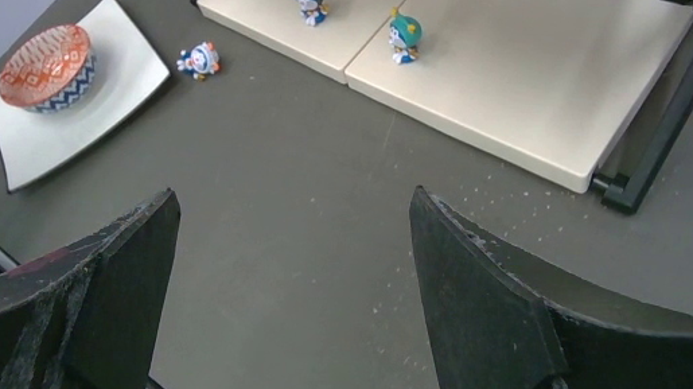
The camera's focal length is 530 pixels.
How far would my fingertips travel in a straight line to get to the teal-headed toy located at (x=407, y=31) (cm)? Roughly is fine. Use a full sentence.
Measured at the fingertips, my distance to the teal-headed toy located at (x=407, y=31) is 33cm.
